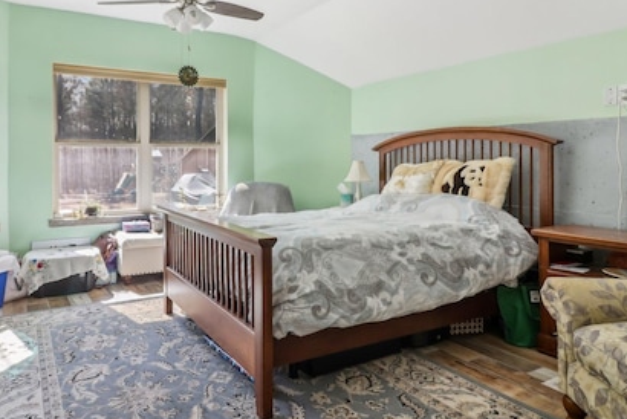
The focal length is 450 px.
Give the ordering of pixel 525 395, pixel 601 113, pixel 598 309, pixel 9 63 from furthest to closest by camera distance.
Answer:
pixel 9 63 → pixel 601 113 → pixel 525 395 → pixel 598 309

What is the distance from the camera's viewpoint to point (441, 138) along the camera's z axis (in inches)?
158

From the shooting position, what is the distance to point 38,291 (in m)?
3.74

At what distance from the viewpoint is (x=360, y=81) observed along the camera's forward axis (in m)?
4.84

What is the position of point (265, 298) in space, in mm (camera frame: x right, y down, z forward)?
(-228, 397, 2068)

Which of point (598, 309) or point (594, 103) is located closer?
point (598, 309)

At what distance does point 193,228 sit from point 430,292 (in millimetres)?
1464

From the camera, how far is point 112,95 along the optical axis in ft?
14.8

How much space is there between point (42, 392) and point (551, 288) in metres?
2.48

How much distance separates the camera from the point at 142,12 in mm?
4157

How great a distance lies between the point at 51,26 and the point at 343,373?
4.02m

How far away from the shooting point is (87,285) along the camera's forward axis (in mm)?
3976

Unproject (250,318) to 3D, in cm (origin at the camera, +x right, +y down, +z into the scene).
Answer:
(-32, 53, 225)

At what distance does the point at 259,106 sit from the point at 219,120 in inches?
20.0

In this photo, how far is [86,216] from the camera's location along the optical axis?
4.40 meters

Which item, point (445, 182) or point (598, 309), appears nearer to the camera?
point (598, 309)

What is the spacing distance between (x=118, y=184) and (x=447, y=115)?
335 cm

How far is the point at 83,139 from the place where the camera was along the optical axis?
14.4 feet

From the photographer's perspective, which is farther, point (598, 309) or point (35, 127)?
point (35, 127)

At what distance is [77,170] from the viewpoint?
174 inches

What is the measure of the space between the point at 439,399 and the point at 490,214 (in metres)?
1.36

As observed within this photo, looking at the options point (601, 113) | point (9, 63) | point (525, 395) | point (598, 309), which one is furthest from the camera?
point (9, 63)

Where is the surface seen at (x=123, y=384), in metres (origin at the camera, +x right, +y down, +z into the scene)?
(-1.01, 0.91, 2.34)
